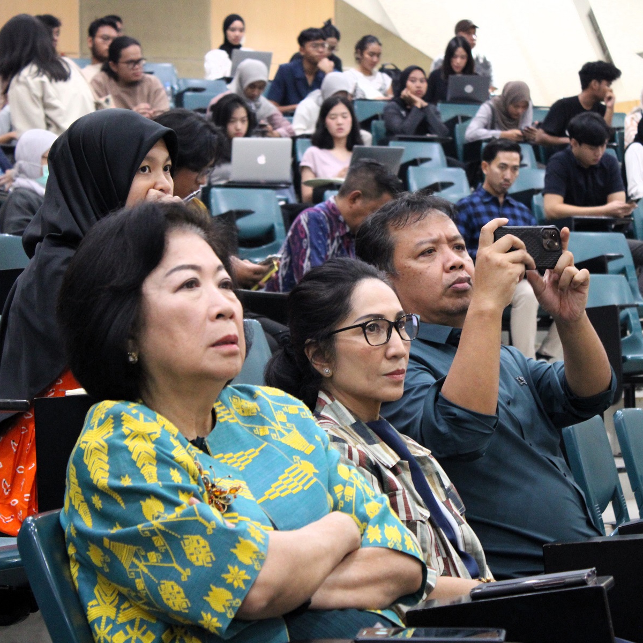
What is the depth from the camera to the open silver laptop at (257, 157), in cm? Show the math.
Opposite edges: (231, 159), (291, 159)
Actual span parallel to the image plane ≈ 33.9 cm
Apparent span = 291 - 231 = 60 px
Focal length ≈ 970 px
Depth = focal length × actual span / apparent span = 970 × 33.9 / 60 = 548.0 cm
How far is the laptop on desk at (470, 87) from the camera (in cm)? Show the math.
Opposite edges: (447, 89), (489, 89)
Actual span parallel to the image plane ≈ 33.5 cm
Apparent span = 489 - 447 = 42 px
Depth = focal length × actual span / apparent span = 970 × 33.5 / 42 = 773.7 cm
